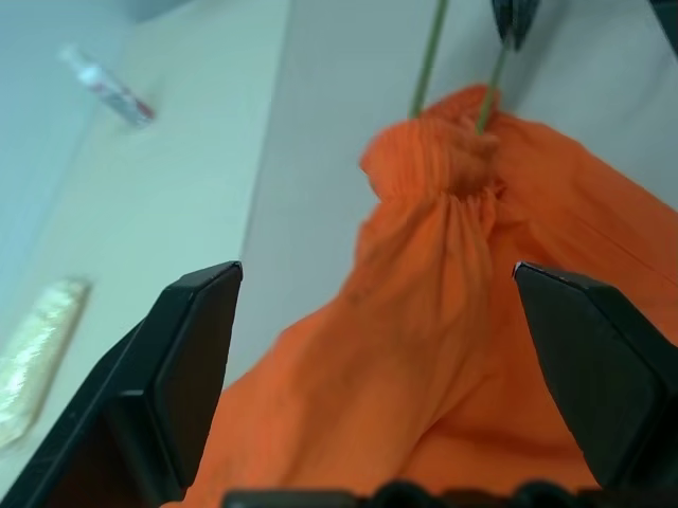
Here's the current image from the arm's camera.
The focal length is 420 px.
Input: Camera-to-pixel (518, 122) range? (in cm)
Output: Its depth is about 30.7 cm.
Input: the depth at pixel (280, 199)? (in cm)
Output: That's 39.7 cm.
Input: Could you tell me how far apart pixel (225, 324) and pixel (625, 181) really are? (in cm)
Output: It's about 27.8 cm.
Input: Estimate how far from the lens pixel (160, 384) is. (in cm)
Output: 6.1 cm or so.
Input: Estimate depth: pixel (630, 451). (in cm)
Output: Approximately 6.5 cm.
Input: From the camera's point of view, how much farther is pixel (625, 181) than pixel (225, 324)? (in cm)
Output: That's about 17.4 cm.
